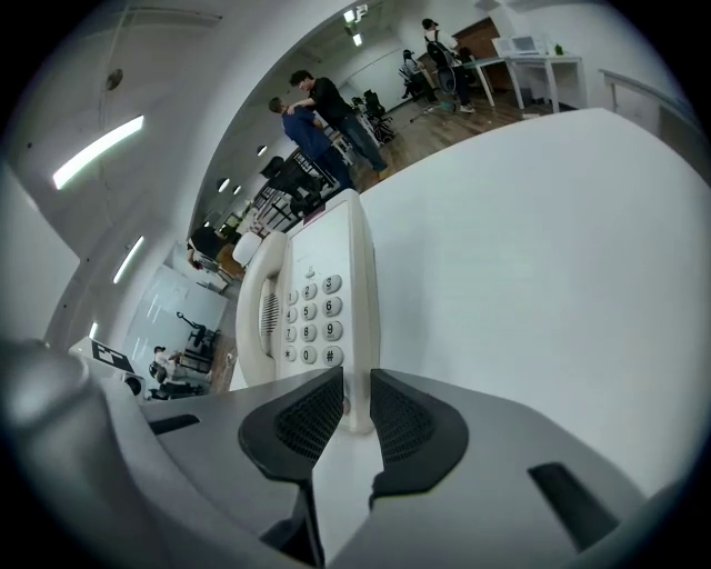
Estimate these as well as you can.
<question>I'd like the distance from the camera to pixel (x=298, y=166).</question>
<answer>174.9 cm</answer>
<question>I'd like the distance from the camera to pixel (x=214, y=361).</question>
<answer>293.8 cm</answer>
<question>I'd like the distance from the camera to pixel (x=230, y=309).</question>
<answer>356.2 cm</answer>
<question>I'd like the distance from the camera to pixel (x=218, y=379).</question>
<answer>242.3 cm</answer>
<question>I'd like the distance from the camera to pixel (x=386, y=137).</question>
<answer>259.0 cm</answer>
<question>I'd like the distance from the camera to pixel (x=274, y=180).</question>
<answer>176.2 cm</answer>
